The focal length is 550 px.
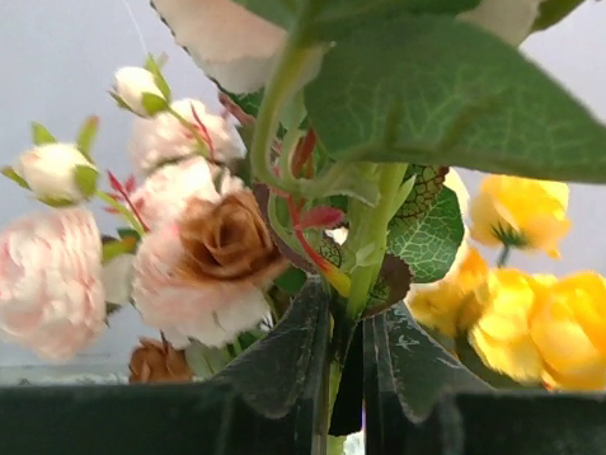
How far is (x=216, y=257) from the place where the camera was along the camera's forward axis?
24.1cm

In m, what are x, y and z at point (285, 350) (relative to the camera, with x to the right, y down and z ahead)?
(-0.003, 0.021, 0.094)

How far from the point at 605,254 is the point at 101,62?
0.682 m

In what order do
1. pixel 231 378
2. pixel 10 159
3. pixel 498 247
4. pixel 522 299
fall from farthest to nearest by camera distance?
pixel 10 159 → pixel 498 247 → pixel 522 299 → pixel 231 378

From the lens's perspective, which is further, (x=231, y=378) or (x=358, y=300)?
(x=358, y=300)

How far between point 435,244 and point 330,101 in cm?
5.7

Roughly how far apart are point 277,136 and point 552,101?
0.142ft

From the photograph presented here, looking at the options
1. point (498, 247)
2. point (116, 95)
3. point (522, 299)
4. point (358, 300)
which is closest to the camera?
point (358, 300)

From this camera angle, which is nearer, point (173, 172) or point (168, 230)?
point (168, 230)

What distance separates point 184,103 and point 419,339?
29.6cm

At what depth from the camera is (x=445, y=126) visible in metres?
0.071

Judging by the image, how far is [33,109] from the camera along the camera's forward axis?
1.796 feet

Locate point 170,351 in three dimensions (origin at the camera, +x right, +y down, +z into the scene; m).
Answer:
(-0.078, 0.075, 0.340)

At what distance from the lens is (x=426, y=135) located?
7.3 cm

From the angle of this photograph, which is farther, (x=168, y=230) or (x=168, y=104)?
(x=168, y=104)

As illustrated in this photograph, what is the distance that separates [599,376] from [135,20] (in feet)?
1.552

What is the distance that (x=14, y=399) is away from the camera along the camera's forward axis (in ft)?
0.115

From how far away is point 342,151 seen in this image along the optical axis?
8.1 cm

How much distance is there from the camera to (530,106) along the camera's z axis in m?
0.067

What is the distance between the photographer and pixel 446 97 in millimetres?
70

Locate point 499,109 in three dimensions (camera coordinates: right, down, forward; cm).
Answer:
(2.6, -1.5, 6.8)

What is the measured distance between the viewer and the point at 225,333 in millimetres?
284
